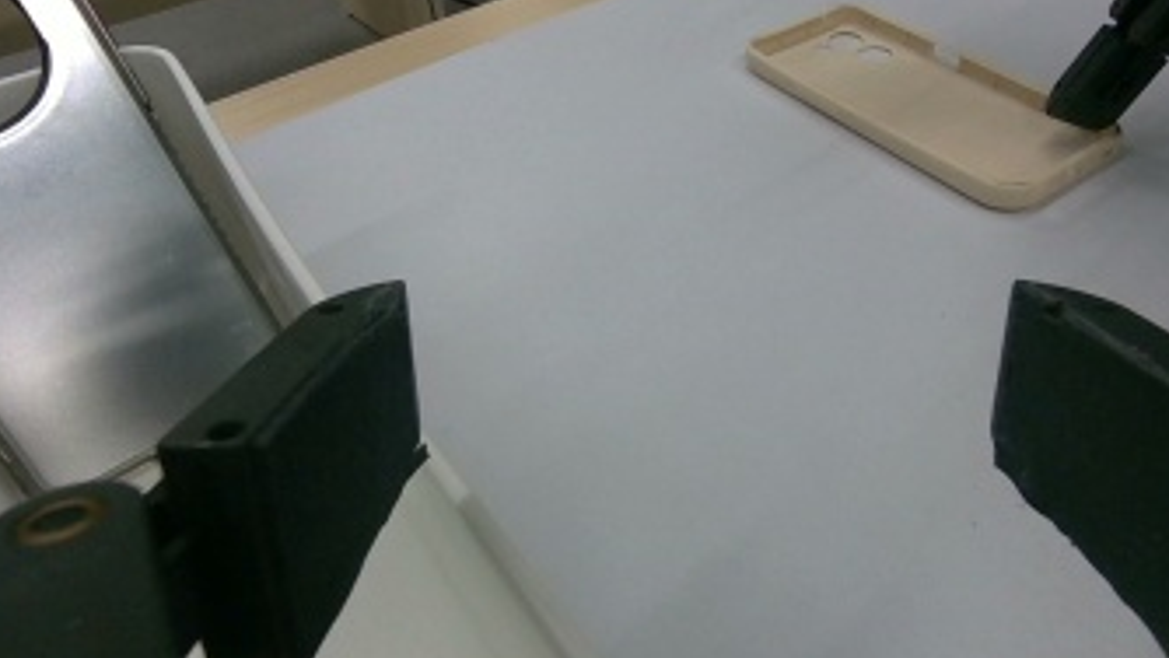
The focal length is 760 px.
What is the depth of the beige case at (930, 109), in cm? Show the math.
True span ≈ 17.3 cm
Opposite edges: (769, 35), (1084, 180)
Span in pixels = sqrt((1084 - 769)^2 + (180 - 35)^2) = 347 px
Distance from the camera = focal length * true span / span in pixels = 760 * 17.3 / 347 = 37.9 cm
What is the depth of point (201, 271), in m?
0.236
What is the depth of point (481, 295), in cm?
28.0
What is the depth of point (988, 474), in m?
0.215
